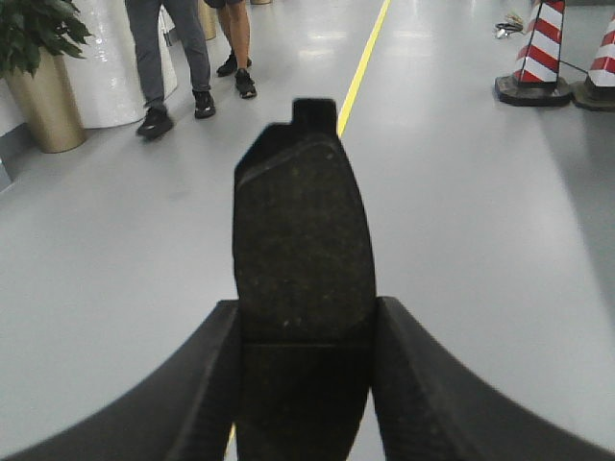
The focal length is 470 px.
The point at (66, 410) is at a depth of 128 cm.
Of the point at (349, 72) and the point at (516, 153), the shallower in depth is the point at (516, 153).
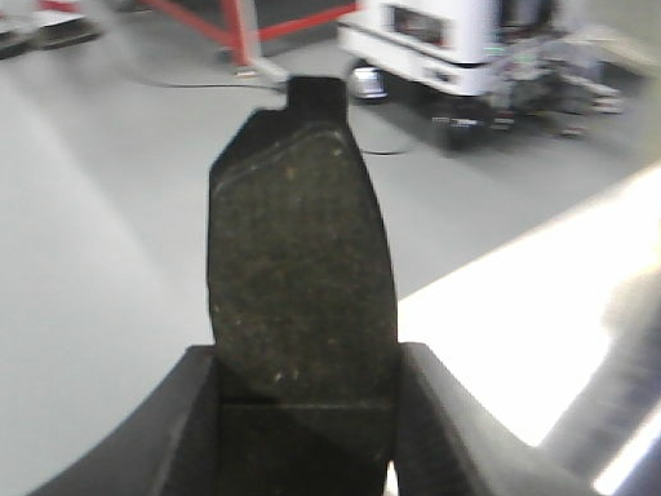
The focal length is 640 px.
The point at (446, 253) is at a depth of 185 cm.
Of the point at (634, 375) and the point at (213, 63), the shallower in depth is the point at (634, 375).
